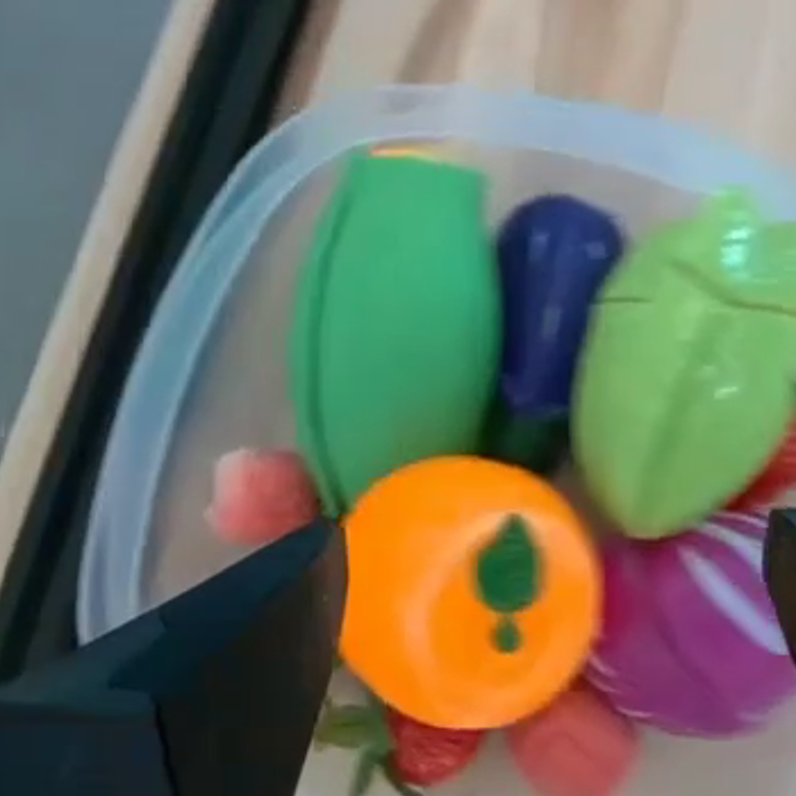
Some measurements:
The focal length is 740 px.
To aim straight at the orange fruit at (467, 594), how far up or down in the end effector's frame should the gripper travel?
Down by 1.6 cm.
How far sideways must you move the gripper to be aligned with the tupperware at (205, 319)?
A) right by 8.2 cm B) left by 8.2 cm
B)
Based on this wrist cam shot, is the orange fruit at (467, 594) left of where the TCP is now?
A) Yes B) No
A)
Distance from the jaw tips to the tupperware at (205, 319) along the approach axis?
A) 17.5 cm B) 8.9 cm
B)
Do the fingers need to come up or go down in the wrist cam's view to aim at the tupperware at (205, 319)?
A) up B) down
A)
